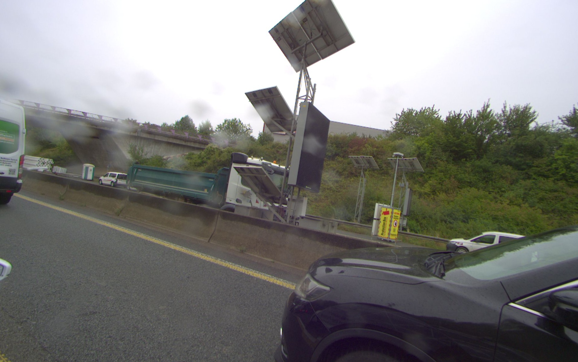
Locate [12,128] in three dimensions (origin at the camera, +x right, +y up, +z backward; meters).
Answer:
(-7.33, 1.54, -7.84)

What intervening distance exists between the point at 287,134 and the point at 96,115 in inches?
2070

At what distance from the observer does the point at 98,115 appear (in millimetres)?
48770

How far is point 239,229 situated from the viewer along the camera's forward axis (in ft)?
23.2

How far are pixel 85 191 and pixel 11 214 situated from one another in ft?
11.9

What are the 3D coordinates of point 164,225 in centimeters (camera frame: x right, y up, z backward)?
(-350, -96, -826)

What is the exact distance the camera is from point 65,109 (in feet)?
159

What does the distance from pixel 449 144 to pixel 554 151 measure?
28.8 ft

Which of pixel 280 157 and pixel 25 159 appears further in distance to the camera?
pixel 280 157

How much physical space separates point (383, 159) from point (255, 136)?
35.9 meters

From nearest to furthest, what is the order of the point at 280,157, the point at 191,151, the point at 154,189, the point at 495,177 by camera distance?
the point at 154,189 → the point at 495,177 → the point at 280,157 → the point at 191,151

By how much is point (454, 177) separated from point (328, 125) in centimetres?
2560

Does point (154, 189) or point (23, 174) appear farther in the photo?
point (154, 189)

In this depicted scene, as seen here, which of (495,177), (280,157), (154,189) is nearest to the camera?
(154,189)

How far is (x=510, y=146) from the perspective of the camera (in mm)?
28746

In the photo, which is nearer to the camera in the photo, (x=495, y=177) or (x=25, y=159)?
(x=25, y=159)

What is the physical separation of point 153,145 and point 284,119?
4828 cm

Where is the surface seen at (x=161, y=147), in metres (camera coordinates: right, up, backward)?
(-21.89, 6.89, -50.66)

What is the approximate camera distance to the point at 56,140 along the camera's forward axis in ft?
244

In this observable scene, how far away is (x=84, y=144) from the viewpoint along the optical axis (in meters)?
55.5

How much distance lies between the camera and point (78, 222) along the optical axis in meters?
7.50

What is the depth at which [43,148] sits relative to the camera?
240 ft

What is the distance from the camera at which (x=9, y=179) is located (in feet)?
25.6
